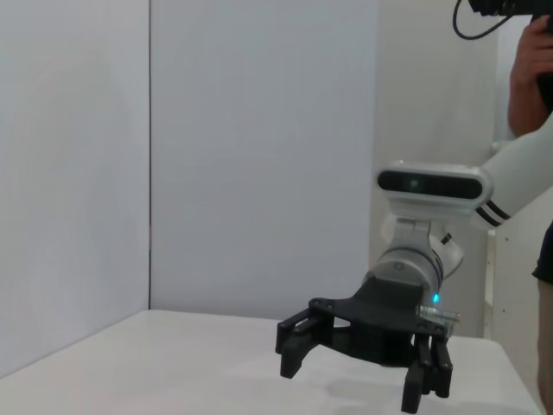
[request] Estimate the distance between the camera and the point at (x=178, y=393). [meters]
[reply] 0.576
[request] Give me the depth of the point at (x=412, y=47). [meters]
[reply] 1.619
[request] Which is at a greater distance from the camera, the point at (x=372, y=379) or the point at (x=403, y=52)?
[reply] point at (x=403, y=52)
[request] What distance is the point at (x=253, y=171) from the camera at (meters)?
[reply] 0.893
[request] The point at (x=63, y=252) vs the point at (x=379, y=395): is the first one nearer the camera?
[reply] Nope
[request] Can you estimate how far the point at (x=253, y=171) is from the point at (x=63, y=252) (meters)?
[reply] 0.337
